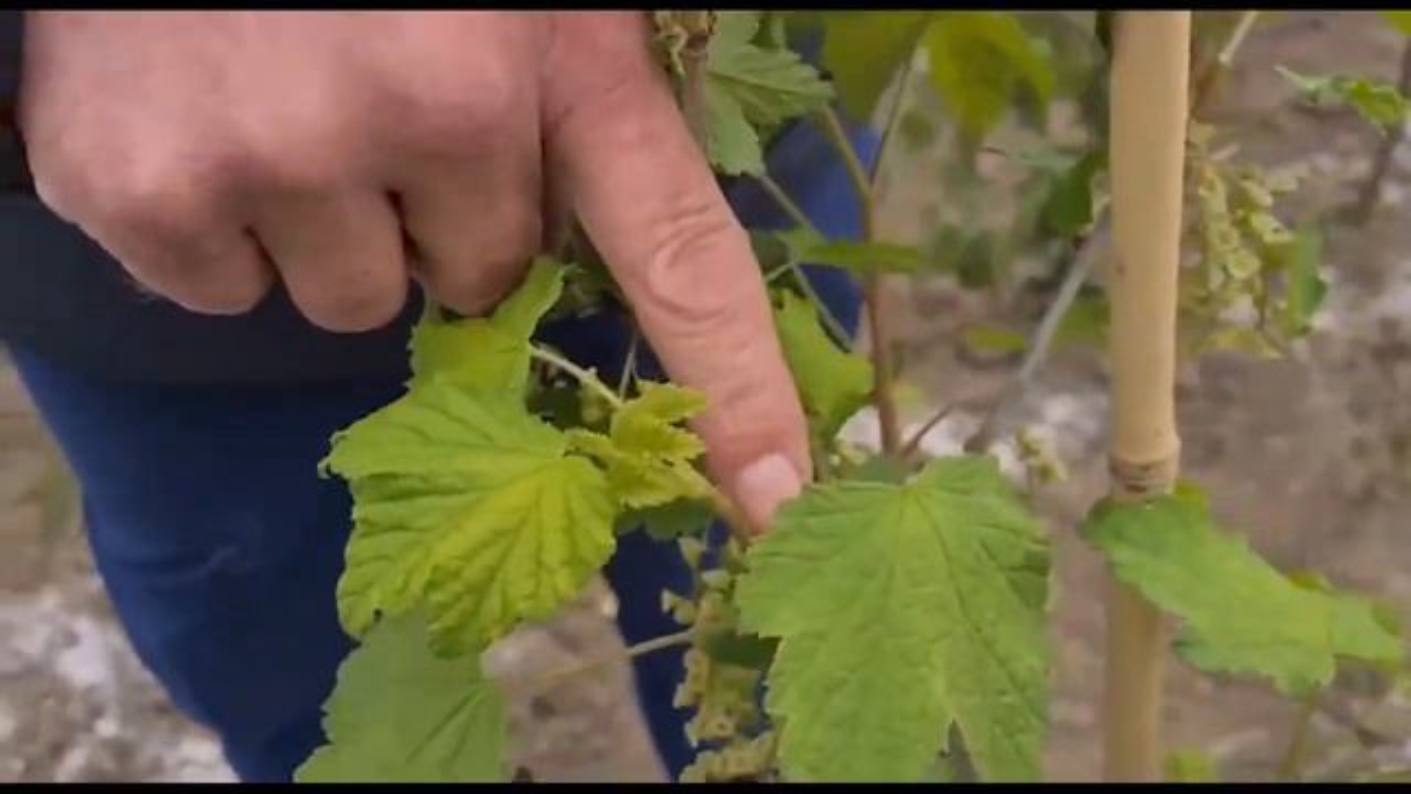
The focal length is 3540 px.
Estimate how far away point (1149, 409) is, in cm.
69.2
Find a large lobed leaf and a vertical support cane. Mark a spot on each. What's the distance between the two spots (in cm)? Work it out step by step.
Large lobed leaf: pixel (470, 490), depth ≈ 65.8 cm
Vertical support cane: pixel (1143, 349), depth ≈ 68.1 cm
Difference across the image ≈ 13.0 cm
Depth difference = 68.1 − 65.8 = 2.3 cm
Total distance = √(difference across the image² + depth difference²) = √(13.0² + 2.3²) = 13.2 cm
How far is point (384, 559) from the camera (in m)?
0.650
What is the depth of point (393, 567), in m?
0.649
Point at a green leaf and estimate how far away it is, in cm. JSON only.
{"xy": [905, 625], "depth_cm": 64.8}
